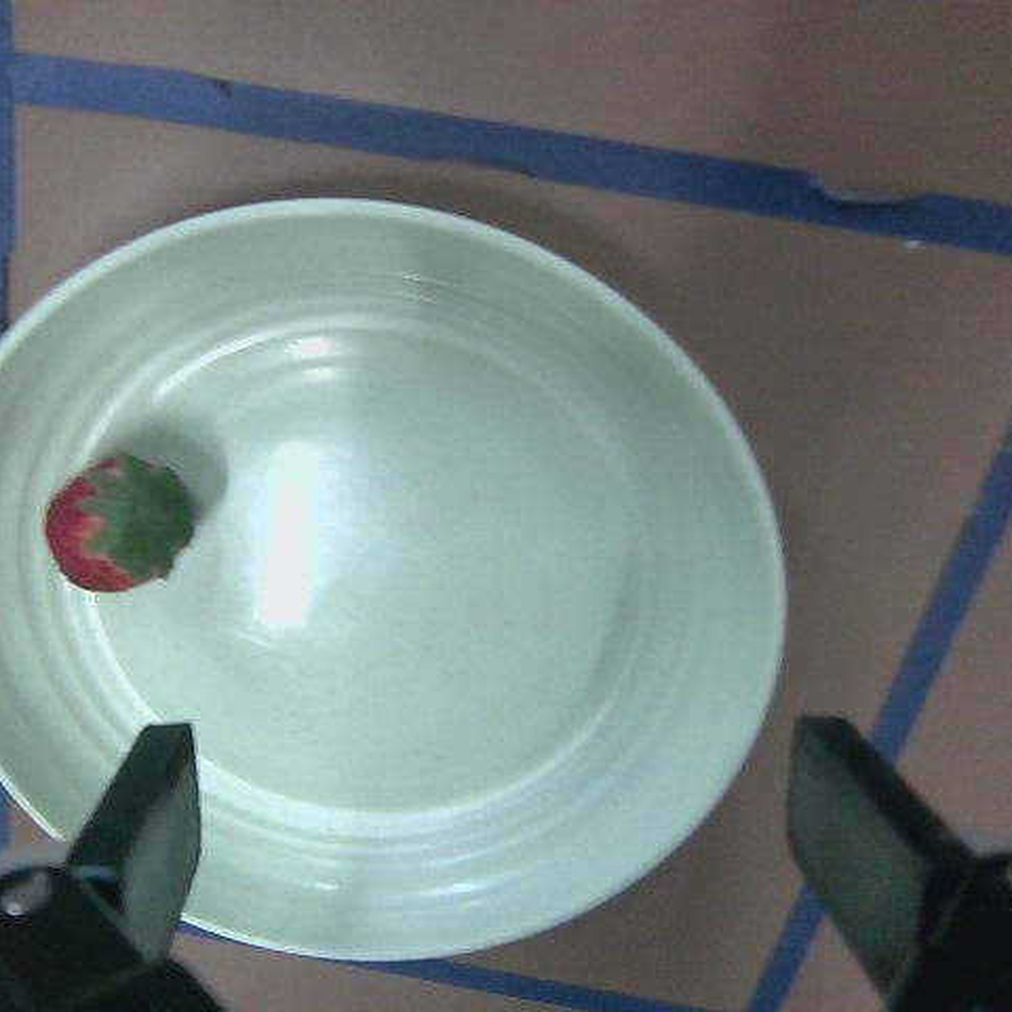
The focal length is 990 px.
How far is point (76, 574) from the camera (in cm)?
22.0
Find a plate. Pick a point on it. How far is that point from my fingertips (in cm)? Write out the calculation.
Where the fingertips would meet: pixel (489, 742), depth ≈ 15.9 cm
Plate: pixel (424, 635), depth ≈ 24.9 cm
Forward = object depth − fingertip depth = 24.9 − 15.9 = 9.0 cm
Right of the fingertips ≈ -1.0 cm
Down from the fingertips ≈ -0.5 cm
Total distance = √(forward² + right² + down²) = √(9.0² + (-1.0)² + (-0.5)²) = 9.1 cm
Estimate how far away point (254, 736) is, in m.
0.266
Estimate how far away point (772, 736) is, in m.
0.258
